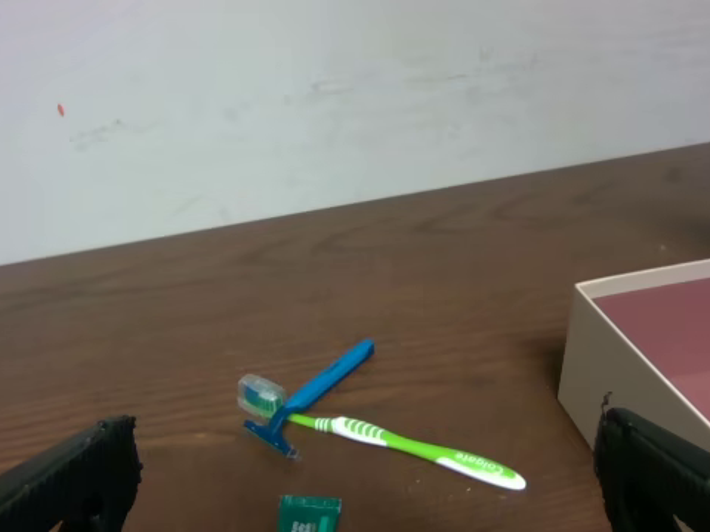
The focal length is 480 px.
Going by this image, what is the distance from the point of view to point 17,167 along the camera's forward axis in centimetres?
53.3

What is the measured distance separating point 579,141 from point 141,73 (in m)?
0.544

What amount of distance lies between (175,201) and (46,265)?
6.69 inches

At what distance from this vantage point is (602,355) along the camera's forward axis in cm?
24.2

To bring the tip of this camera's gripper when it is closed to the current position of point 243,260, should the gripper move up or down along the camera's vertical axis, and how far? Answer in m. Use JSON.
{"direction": "up", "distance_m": 0.040}

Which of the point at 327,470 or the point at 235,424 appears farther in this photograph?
the point at 235,424

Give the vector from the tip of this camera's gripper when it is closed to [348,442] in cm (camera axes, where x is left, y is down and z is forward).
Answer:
(0.4, 7.8, 20.9)

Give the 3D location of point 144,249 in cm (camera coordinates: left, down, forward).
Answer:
(25.4, -2.1, 57.9)

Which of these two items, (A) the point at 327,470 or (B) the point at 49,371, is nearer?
(A) the point at 327,470

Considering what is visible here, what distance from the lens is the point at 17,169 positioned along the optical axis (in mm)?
534

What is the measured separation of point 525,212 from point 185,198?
0.405 metres

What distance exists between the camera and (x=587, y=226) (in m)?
0.509

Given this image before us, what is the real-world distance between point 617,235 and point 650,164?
0.219 m

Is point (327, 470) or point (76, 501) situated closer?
point (76, 501)

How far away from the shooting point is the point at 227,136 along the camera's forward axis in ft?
1.824

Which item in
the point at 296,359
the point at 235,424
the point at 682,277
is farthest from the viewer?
the point at 296,359

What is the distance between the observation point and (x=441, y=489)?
26.9 centimetres

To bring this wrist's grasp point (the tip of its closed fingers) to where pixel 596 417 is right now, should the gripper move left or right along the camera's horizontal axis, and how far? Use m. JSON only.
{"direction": "right", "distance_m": 0.132}

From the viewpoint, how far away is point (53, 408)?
1.182 ft

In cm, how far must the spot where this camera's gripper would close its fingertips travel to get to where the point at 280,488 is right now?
21.5

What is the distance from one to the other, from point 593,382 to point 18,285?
577mm

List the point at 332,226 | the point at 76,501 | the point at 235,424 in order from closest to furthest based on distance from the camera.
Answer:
the point at 76,501
the point at 235,424
the point at 332,226

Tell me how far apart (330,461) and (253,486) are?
4.8cm

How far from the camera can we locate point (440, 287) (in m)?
0.444

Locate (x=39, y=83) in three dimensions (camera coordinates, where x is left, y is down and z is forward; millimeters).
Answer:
(328, -190, 497)

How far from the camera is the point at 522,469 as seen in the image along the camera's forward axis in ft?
0.902

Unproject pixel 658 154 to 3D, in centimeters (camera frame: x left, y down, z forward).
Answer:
(-42.3, -15.6, 66.1)
